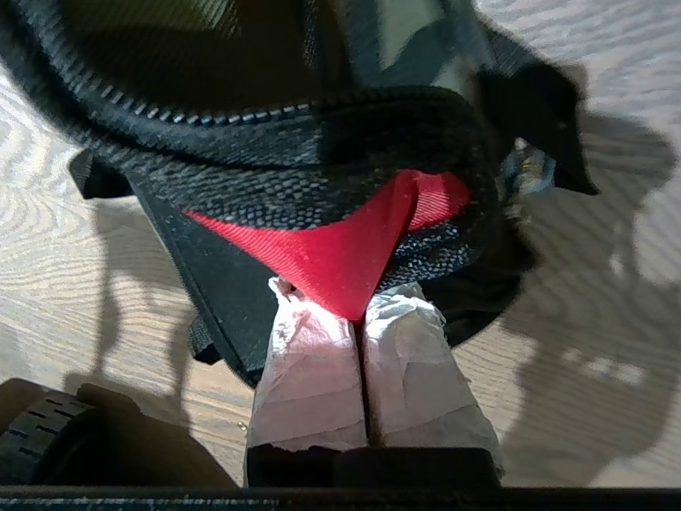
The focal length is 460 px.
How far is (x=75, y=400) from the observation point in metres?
0.520

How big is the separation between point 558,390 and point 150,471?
19.39 inches

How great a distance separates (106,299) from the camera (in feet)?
1.617

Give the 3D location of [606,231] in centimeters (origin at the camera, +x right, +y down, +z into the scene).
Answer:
(21.6, -2.0, 38.9)

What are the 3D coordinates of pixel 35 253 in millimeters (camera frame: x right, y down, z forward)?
(-344, -3, 489)

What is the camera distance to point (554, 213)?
1.275 ft

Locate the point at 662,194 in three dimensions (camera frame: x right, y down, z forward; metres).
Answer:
(0.249, -0.048, 0.373)

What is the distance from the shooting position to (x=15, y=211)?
1.556 feet

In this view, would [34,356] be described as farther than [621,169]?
Yes

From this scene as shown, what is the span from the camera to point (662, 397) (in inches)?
16.85

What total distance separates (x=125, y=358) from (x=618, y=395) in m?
0.512

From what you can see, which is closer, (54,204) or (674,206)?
(674,206)

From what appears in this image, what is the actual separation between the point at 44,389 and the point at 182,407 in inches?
7.79

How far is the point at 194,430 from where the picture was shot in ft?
1.759

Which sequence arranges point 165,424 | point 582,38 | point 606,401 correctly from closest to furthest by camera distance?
point 582,38
point 606,401
point 165,424

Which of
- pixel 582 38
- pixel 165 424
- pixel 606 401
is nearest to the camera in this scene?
pixel 582 38

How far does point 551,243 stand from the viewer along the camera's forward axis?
1.304 ft

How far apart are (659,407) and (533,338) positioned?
129 millimetres

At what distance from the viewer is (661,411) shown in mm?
432

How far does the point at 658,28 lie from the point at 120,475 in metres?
0.715

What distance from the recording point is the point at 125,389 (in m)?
0.535

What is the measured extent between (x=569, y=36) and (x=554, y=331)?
242 millimetres
